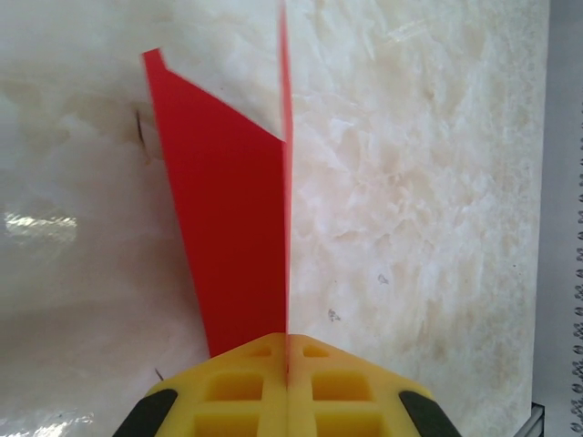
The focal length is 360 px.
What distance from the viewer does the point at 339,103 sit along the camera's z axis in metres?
0.203

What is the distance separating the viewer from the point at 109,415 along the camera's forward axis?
122 mm

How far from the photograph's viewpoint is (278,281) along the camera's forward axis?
0.488 feet

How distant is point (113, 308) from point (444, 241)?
0.265 metres

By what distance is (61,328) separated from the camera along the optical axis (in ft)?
0.366

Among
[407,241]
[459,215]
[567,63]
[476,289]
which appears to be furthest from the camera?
[567,63]

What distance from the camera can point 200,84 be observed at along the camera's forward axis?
142 millimetres

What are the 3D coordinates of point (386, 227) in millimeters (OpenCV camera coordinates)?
(68, 4, 240)

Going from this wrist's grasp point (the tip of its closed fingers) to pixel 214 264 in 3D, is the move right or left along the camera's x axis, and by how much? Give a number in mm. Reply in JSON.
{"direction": "left", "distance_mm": 29}

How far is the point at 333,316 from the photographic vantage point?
0.204 metres

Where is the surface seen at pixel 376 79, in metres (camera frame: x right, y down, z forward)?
(0.058, -0.091, 0.228)

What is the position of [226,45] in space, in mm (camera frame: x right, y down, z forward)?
(-25, -75, 150)

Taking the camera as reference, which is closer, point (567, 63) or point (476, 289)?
point (476, 289)

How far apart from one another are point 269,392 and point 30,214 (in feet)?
0.296

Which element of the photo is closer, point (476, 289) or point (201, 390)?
point (201, 390)

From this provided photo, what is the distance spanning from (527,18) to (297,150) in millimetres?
488

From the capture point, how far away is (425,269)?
0.919 ft

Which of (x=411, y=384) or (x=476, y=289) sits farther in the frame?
(x=476, y=289)

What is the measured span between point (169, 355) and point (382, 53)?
21.5cm

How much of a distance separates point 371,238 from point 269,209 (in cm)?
10.3

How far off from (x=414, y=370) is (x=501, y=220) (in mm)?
232

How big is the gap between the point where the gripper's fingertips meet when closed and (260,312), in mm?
54

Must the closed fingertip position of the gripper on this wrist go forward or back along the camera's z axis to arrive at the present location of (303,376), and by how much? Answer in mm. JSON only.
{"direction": "back", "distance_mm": 25}

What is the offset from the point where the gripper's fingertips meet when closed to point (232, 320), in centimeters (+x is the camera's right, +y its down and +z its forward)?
(-2.2, 0.5, 5.0)

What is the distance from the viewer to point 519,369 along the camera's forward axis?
0.476 m

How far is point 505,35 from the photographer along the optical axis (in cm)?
40.5

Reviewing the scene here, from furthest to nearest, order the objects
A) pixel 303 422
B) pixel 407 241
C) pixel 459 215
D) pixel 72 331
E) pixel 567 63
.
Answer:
pixel 567 63 → pixel 459 215 → pixel 407 241 → pixel 72 331 → pixel 303 422
